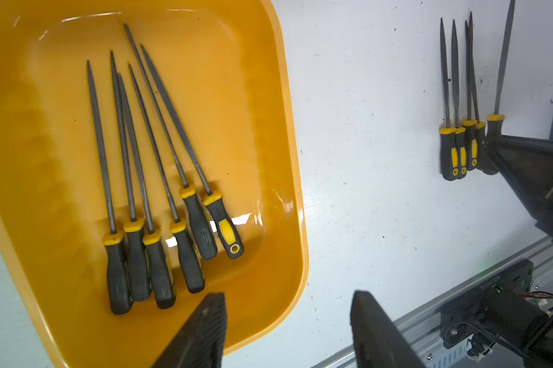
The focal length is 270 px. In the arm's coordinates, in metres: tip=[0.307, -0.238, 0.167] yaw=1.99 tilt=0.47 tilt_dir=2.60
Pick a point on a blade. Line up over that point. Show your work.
Blade: pixel (510, 15)
Going straight down, the gripper lands at: (220, 176)
Offset right in the image ≈ 0.363 m
Offset up in the image ≈ 0.156 m
Image right, in the arm's axes = (cos(yaw), sin(yaw)) = (cos(1.99), sin(1.99)) = (-0.407, 0.913)
Image up, in the arm's axes = (-sin(yaw), cos(yaw)) = (-0.913, -0.407)
Move = offset right * image right + offset up * image up = 0.363 * (-0.407, 0.913) + 0.156 * (-0.913, -0.407) = (-0.290, 0.268) m
Goal = tip + move = (0.307, -0.238) + (-0.290, 0.268) = (0.017, 0.030) m
Distance to move = sqrt((-0.290)^2 + 0.268^2) = 0.395 m
Lined up before the move (within 0.02 m)? 0.395 >= 0.02, so no
